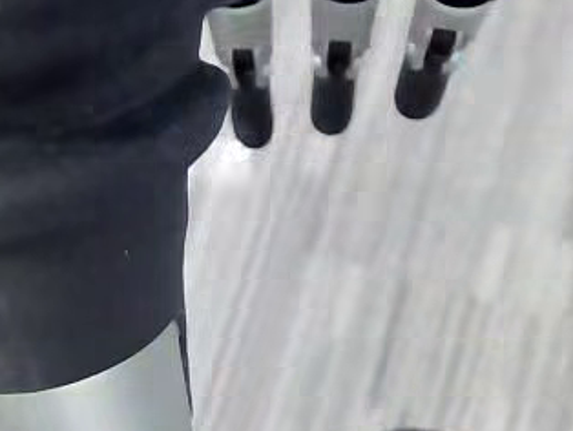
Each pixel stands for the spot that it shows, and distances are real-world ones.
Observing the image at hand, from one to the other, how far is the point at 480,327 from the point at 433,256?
84mm

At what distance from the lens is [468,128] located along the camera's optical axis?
581 mm

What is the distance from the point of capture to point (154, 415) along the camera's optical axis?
0.095 m

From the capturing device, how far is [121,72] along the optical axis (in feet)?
0.157

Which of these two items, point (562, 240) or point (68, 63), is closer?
point (68, 63)

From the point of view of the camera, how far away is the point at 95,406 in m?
0.086

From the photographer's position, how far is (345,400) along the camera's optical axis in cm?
57.7

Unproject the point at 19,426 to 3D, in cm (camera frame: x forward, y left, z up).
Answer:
(8.5, 4.0, -3.1)

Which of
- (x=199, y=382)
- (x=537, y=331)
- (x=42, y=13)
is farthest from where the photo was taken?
(x=199, y=382)

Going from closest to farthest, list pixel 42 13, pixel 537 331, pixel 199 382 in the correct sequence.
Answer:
pixel 42 13 < pixel 537 331 < pixel 199 382

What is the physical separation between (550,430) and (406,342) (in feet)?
0.502

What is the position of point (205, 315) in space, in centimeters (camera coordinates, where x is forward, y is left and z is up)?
(64.3, 9.4, -11.5)

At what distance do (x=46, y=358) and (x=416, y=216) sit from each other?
0.549 meters

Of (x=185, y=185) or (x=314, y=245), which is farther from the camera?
(x=314, y=245)

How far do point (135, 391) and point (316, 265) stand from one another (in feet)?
1.723

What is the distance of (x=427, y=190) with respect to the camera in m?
0.583

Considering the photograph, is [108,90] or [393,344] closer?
[108,90]

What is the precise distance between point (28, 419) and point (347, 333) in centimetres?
52.4

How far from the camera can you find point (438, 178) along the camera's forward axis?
0.582 meters

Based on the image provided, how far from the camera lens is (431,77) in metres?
0.175

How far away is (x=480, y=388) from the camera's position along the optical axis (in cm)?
53.5

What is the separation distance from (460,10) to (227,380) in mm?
564

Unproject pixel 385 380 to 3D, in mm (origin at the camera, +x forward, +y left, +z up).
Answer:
(567, -102, -171)
